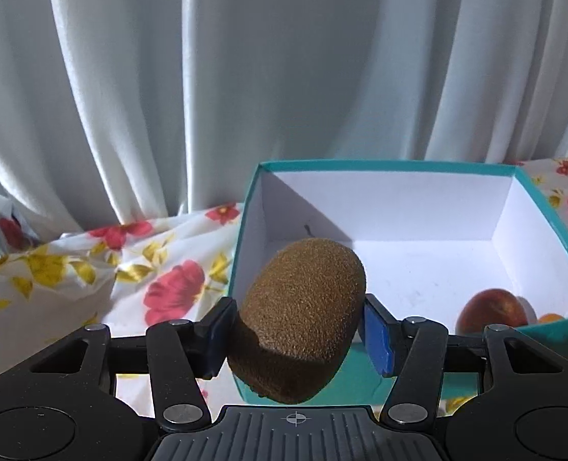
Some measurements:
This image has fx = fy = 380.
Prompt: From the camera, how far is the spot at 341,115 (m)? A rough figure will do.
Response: 0.46 m

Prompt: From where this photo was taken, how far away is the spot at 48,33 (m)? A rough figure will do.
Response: 0.32 m

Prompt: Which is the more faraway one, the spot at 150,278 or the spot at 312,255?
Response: The spot at 150,278

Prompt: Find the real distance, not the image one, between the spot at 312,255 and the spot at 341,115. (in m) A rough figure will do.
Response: 0.36 m

